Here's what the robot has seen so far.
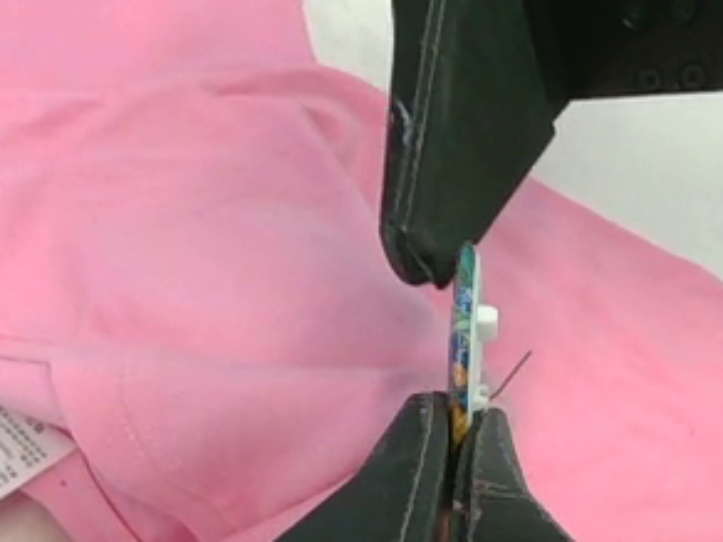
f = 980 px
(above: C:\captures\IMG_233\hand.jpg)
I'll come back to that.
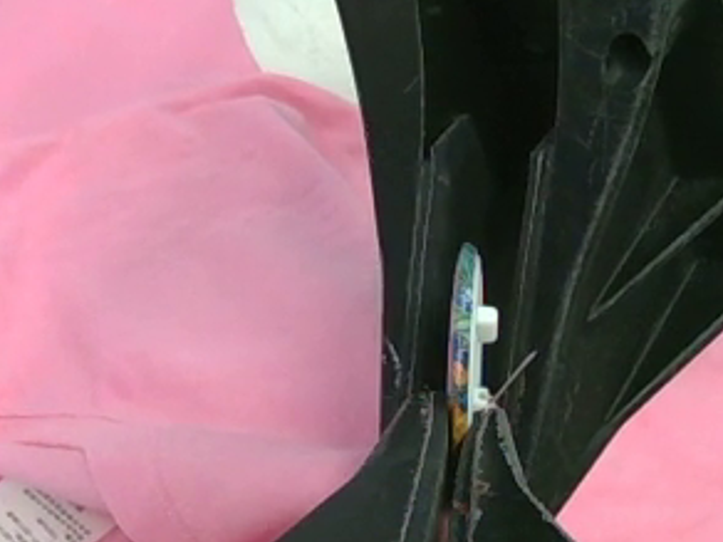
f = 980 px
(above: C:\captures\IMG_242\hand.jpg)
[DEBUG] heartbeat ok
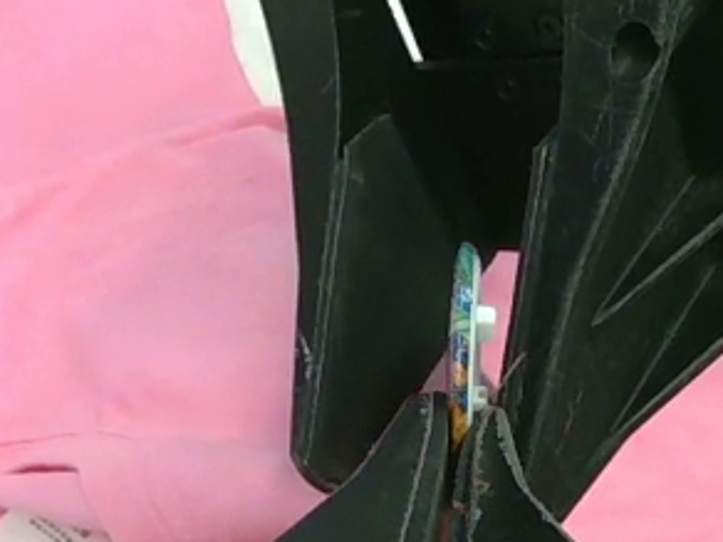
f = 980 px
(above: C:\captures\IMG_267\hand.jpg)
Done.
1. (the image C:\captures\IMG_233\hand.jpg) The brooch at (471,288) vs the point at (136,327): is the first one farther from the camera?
No.
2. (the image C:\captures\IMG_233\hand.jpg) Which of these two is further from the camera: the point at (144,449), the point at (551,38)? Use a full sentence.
For the point at (144,449) versus the point at (551,38), the deeper object is the point at (144,449).
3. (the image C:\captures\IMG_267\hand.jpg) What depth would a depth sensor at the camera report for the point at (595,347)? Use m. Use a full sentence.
The range from the camera to the point at (595,347) is 0.161 m.
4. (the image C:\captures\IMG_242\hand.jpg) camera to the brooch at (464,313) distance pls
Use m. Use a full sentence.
In camera coordinates, the brooch at (464,313) has a depth of 0.150 m.
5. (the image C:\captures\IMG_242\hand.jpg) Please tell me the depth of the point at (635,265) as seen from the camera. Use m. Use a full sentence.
The camera is separated from the point at (635,265) by 0.176 m.
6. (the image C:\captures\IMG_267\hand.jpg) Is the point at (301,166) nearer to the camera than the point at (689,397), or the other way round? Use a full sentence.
Of the point at (689,397) and the point at (301,166), nearest the camera position is the point at (301,166).
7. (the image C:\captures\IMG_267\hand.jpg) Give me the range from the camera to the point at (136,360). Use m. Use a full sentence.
The camera is separated from the point at (136,360) by 0.391 m.
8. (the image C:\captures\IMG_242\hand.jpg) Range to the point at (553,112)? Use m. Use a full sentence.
The camera sees the point at (553,112) at a depth of 0.198 m.
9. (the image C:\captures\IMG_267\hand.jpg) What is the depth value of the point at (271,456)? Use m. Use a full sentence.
The camera depth at the point at (271,456) is 0.383 m.
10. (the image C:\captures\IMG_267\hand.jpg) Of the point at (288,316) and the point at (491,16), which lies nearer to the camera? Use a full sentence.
Depth-wise, of the point at (288,316) and the point at (491,16), the nearer is the point at (491,16).
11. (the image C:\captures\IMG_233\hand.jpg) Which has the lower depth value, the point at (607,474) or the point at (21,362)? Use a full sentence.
Between the point at (607,474) and the point at (21,362), the one more in the foreground is the point at (21,362).
